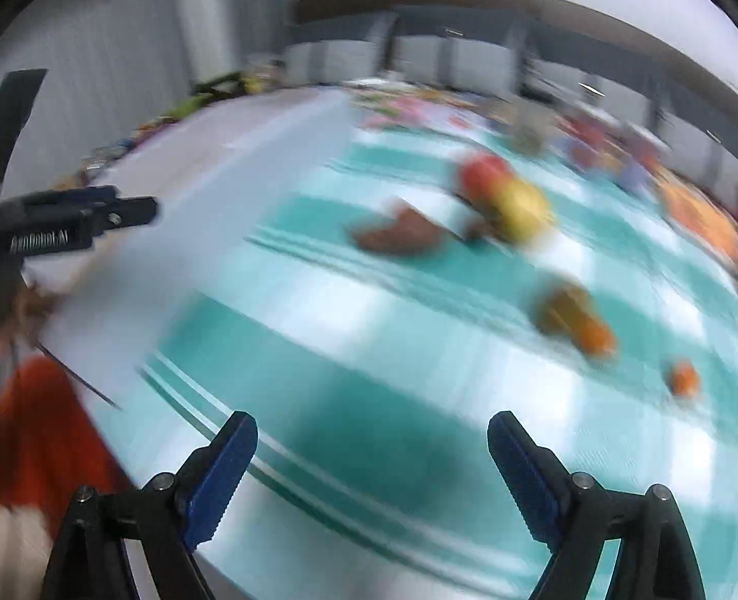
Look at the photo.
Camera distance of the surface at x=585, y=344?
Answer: 19.7cm
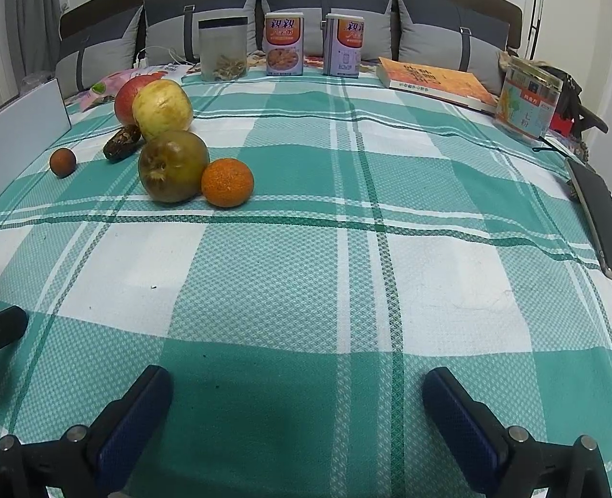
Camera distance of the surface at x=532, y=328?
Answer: 12.2cm
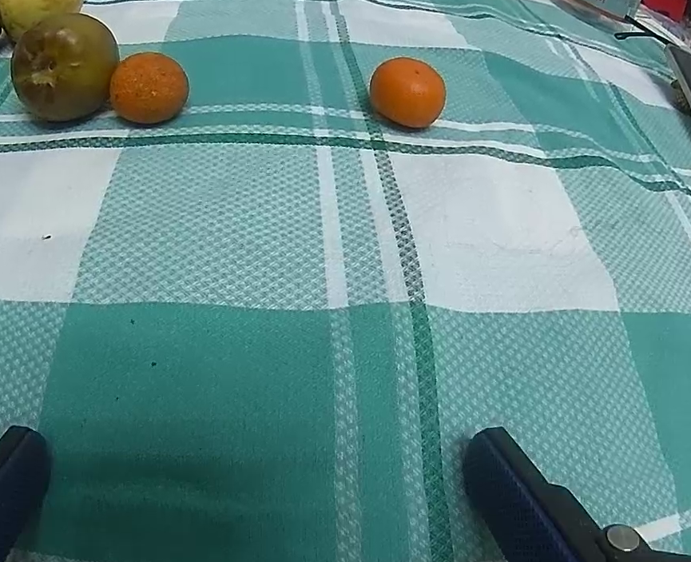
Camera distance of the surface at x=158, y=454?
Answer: 10.3cm
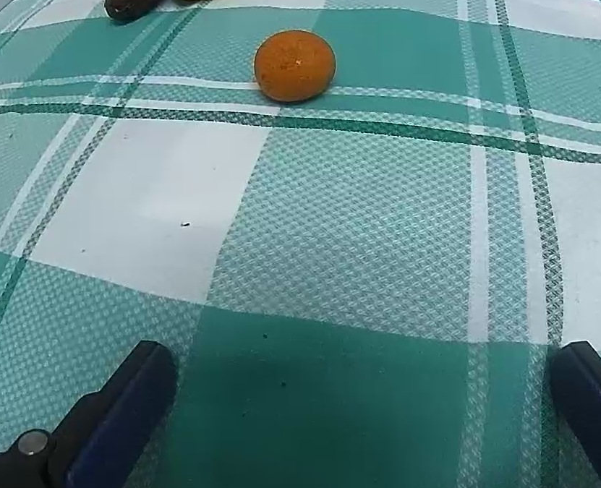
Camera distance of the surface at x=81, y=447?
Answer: 7.0cm
